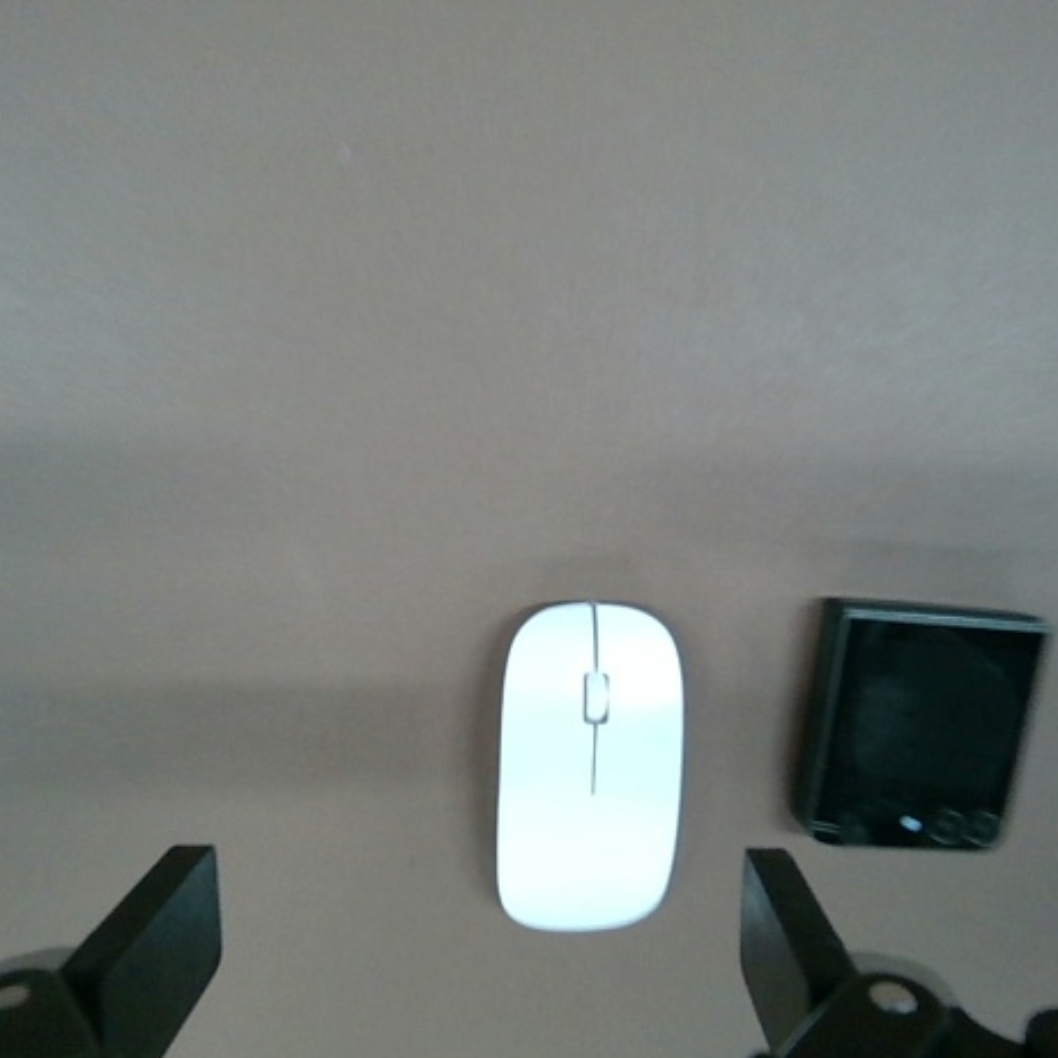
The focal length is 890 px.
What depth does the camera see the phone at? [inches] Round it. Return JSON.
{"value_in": 12}
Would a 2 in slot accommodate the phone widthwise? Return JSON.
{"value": false}
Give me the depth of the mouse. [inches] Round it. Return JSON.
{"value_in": 11}
